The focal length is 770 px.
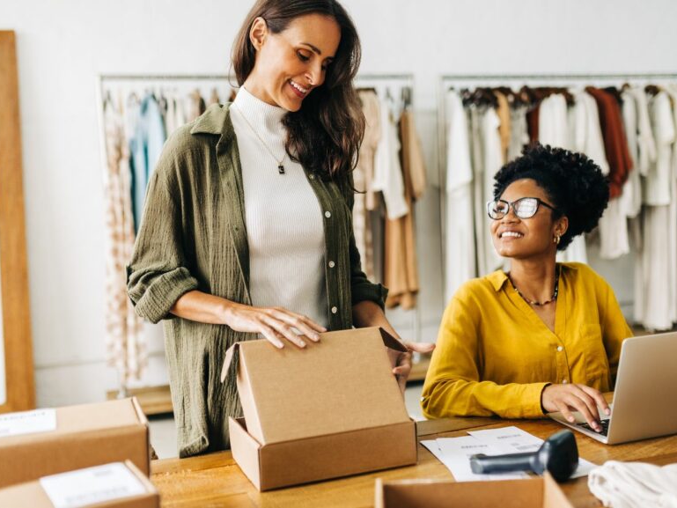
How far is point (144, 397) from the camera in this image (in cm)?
419

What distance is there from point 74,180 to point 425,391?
299 centimetres

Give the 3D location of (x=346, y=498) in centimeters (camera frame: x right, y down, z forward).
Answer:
(1, 38, 120)

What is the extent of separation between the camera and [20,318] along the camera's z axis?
13.4ft

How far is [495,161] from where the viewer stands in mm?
4394

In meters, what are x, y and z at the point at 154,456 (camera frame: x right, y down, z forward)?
(-0.39, 0.43, 1.64)

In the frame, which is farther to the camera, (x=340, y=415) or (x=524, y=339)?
(x=524, y=339)

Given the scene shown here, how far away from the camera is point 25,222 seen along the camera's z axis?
411 cm

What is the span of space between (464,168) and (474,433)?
294 cm

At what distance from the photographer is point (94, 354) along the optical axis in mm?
4322

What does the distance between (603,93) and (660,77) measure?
2.99 ft

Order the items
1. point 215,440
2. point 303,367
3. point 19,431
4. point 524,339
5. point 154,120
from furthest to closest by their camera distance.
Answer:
point 154,120 → point 524,339 → point 215,440 → point 303,367 → point 19,431

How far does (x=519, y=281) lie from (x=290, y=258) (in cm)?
71

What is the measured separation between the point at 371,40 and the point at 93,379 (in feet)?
8.45

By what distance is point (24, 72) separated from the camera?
4106mm

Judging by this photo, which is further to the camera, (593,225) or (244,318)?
(593,225)

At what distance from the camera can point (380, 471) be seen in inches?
51.3

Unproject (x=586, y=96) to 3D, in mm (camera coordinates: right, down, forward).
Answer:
(1442, -915, 4478)

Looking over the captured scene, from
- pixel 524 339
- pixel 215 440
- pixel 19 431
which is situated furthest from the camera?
pixel 524 339

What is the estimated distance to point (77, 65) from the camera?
13.7 feet

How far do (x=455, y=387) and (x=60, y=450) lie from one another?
38.2 inches

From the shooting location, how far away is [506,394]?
66.2 inches

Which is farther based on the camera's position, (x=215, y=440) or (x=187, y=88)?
(x=187, y=88)
